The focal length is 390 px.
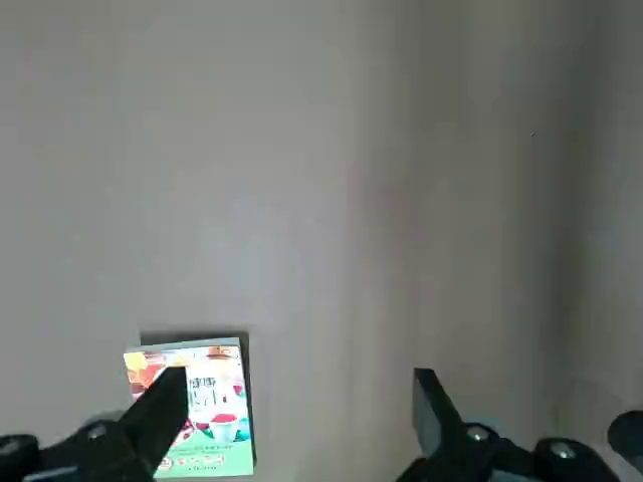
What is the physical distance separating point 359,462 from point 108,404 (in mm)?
427

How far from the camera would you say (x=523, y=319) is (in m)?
0.603

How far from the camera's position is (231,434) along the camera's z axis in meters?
0.633

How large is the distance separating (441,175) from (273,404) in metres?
0.446

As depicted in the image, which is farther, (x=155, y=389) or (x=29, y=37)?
(x=29, y=37)

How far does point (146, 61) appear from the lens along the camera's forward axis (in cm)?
54.6

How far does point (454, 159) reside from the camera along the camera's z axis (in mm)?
564

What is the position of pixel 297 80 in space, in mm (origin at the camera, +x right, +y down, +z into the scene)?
(-36, -234, 549)

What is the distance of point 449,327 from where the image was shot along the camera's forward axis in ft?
1.991

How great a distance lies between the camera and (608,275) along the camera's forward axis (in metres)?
0.587

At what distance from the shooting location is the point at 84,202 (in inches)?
22.82

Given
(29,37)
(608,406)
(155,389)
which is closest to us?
(155,389)

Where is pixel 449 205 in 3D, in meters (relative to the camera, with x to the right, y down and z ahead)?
(0.187, -0.061, 0.575)

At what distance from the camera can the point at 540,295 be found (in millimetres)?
595

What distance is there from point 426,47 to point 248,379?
0.565 m

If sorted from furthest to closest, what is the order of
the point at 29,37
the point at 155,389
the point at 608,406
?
the point at 608,406 → the point at 29,37 → the point at 155,389

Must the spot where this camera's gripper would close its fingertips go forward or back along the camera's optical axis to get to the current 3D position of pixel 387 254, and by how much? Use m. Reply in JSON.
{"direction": "forward", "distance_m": 0.433}

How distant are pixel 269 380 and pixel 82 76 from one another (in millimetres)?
530

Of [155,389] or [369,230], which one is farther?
[369,230]

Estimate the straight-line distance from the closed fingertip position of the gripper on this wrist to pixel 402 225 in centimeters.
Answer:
45.1

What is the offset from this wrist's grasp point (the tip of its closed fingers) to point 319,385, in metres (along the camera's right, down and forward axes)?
(0.003, 0.172, 0.470)

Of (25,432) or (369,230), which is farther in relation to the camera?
(25,432)

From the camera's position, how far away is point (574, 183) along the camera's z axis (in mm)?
566

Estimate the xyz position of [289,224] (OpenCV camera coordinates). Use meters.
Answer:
(-0.050, -0.033, 0.583)

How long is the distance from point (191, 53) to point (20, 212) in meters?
0.351

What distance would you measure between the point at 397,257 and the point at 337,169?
16.0 centimetres

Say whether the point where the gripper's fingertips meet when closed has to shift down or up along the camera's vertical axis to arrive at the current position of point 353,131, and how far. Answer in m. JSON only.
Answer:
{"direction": "up", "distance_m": 0.217}
